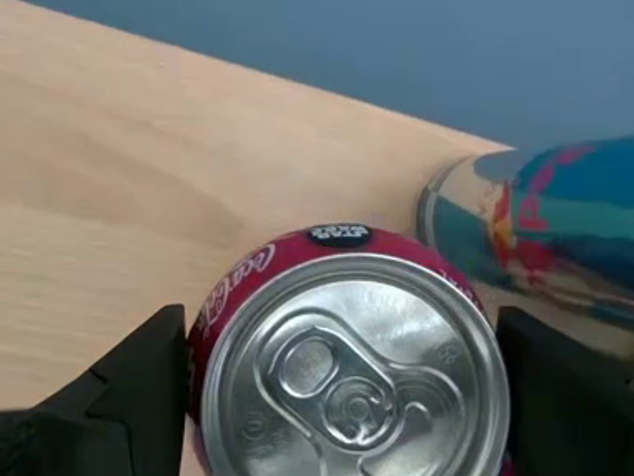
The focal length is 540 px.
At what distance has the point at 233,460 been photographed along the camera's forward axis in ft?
0.283

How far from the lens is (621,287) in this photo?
128mm

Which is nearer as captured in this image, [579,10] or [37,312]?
[37,312]

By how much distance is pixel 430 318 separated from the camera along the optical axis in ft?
0.300

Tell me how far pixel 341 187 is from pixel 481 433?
5.72 inches

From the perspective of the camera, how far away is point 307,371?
0.090 m

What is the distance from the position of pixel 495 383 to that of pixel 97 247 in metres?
0.157

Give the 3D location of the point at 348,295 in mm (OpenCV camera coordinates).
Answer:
(5, 10, 91)

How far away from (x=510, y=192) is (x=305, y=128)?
8.6 centimetres

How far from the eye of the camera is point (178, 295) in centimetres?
20.7

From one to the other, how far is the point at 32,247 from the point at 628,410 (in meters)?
0.190

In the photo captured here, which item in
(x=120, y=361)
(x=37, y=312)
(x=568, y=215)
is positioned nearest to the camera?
(x=120, y=361)

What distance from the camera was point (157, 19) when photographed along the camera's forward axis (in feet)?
0.803

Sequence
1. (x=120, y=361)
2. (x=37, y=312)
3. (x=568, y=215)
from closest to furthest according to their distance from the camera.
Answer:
(x=120, y=361) < (x=568, y=215) < (x=37, y=312)

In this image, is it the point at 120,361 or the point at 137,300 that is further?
the point at 137,300

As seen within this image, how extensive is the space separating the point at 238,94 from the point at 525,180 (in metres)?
0.111

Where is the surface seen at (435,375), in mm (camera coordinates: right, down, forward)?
(20, 23, 91)

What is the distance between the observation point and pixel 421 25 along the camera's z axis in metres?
0.281

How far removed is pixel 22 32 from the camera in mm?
188

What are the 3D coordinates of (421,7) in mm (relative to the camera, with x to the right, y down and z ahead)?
(53, -119, 281)

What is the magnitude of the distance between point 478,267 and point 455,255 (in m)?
0.014

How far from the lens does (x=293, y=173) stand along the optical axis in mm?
218

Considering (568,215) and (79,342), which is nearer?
(568,215)
